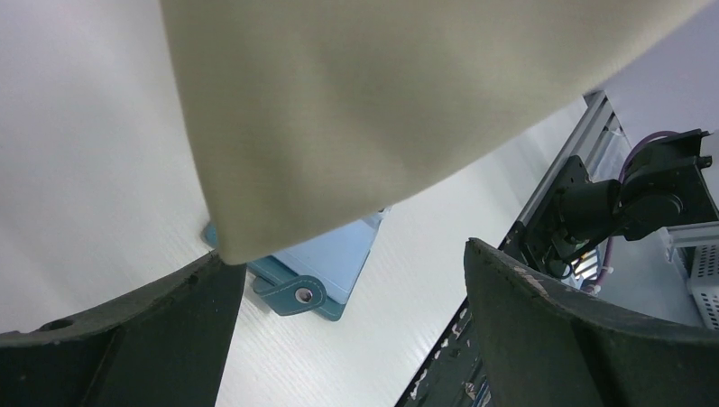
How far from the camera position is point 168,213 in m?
0.213

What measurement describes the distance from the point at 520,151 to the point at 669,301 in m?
0.423

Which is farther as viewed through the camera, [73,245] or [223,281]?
[73,245]

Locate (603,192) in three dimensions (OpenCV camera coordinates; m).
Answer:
(0.259, -0.012, 0.413)

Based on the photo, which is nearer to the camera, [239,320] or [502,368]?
[502,368]

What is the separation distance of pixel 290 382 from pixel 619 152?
0.626m

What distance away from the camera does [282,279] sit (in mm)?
222

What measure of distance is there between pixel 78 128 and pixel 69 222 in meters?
0.048

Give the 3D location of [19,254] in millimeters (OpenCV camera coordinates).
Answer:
(-153, 23, 173)

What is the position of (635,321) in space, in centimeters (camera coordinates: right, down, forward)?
(5.2, 2.2, 7.3)

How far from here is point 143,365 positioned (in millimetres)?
78

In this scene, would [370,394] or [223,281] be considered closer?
[223,281]

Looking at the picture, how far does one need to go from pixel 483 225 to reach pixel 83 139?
32.1cm

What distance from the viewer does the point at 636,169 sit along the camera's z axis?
38.4 centimetres

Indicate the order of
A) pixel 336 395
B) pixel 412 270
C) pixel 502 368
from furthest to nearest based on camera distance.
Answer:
1. pixel 412 270
2. pixel 336 395
3. pixel 502 368

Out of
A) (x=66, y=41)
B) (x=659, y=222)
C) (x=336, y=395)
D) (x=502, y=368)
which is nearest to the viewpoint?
(x=502, y=368)

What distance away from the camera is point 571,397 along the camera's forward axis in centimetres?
7.5

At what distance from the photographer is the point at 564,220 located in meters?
0.440

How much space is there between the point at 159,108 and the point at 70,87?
4.1 centimetres

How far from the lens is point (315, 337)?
251mm

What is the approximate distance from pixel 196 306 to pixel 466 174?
0.317 m

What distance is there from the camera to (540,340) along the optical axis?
3.42 inches

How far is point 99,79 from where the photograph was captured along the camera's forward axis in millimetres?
205
